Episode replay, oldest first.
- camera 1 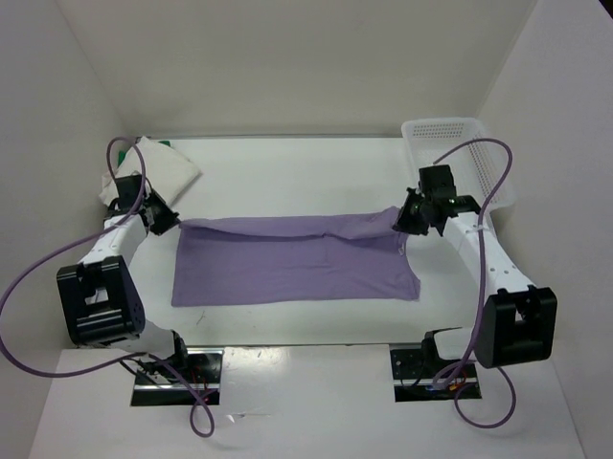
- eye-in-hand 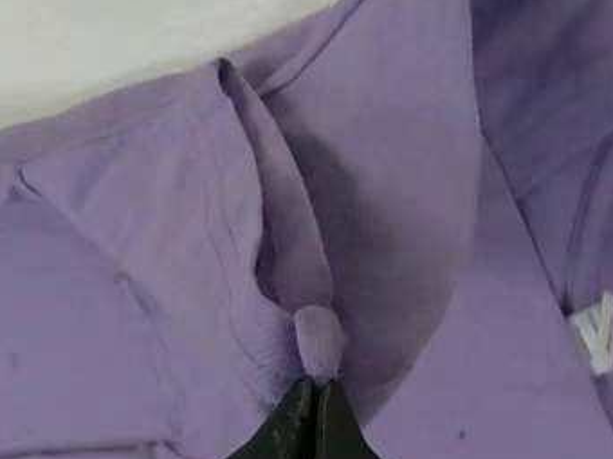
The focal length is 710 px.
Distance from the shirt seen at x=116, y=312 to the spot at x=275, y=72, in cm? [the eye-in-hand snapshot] 15.1
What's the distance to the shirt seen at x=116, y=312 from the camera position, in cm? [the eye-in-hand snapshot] 36.0
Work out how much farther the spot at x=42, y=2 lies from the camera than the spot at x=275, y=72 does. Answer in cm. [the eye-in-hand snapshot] 5.8
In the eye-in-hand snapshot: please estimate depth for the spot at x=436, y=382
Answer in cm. 29.4
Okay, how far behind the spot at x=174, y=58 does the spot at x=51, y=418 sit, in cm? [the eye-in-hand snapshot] 7.1
